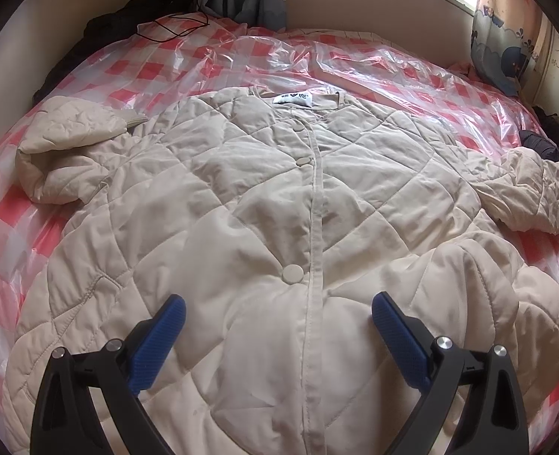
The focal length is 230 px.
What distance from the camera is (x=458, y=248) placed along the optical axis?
13.3cm

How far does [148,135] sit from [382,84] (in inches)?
20.57

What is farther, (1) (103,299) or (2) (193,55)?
(2) (193,55)

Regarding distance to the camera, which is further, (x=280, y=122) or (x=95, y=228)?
(x=280, y=122)

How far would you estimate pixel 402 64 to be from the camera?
49.6cm

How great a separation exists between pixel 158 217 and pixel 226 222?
0.063 metres

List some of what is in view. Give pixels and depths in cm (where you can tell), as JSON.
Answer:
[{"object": "black cable", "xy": [179, 35]}, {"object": "beige quilted jacket", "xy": [278, 214], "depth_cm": 17.6}]

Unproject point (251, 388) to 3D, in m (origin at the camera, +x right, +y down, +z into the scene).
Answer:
(-0.012, 0.073, 0.086)

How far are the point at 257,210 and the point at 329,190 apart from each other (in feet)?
0.219

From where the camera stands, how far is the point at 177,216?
181 millimetres

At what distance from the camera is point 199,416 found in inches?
3.11

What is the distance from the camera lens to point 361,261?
0.558 ft

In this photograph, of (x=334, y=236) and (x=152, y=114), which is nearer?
(x=334, y=236)

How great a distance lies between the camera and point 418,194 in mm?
211

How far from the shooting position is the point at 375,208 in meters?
0.199

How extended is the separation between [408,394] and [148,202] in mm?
236

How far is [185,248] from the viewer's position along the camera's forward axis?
15.9cm

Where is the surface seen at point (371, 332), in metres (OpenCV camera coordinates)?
(0.047, 0.054, 0.103)
